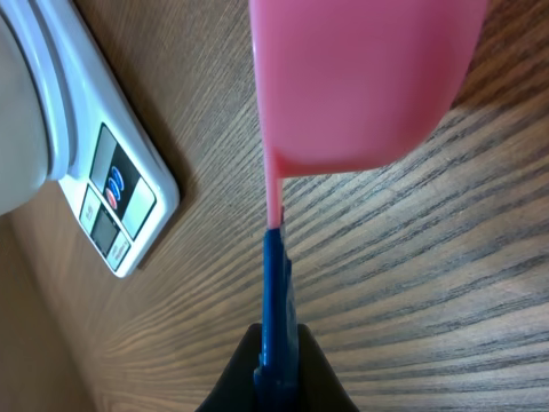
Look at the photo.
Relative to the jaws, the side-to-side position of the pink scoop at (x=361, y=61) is 0.016 metres right.
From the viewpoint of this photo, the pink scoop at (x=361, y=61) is 0.071 metres away.
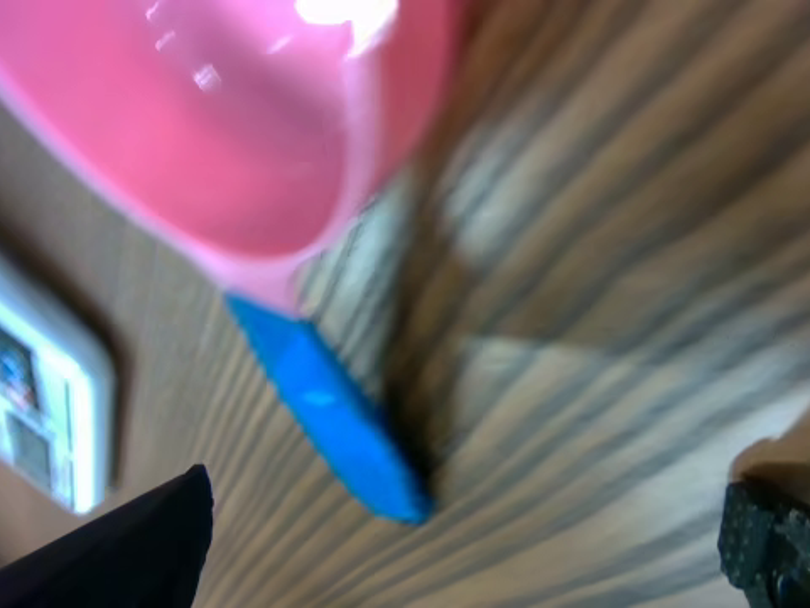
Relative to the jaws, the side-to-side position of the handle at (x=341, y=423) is 0.029 metres left.
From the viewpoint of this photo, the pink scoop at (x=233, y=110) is 0.095 metres away.
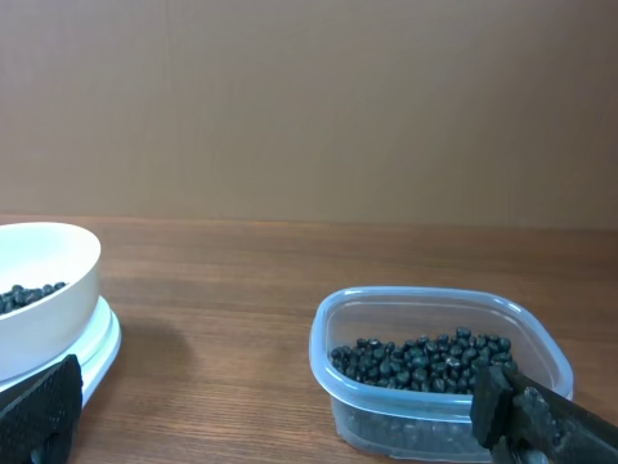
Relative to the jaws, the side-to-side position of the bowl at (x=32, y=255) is 0.238 metres left.
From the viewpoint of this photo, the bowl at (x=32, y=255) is 0.390 metres away.
